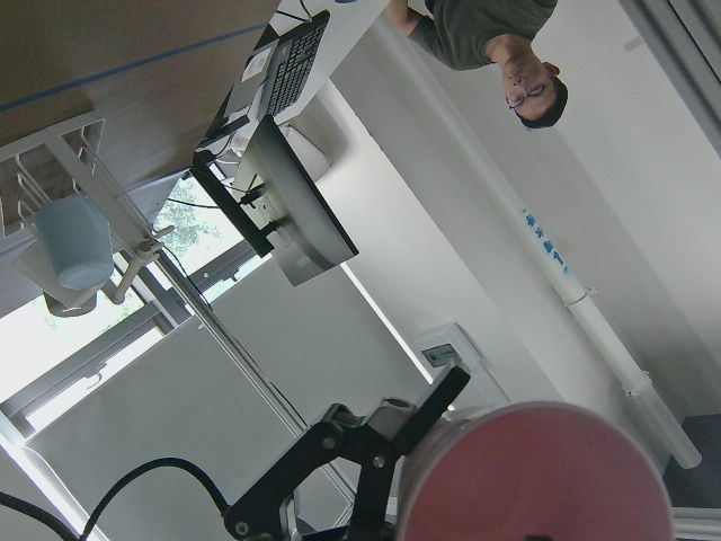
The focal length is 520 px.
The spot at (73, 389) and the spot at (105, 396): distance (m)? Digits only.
0.24
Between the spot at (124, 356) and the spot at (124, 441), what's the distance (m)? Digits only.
0.44
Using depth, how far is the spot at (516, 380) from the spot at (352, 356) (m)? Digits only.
0.86
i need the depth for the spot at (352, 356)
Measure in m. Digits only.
2.83
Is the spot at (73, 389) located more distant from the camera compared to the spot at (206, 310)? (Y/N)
Y
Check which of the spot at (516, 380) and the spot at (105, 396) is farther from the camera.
spot at (516, 380)
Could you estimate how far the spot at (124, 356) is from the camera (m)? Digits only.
2.48
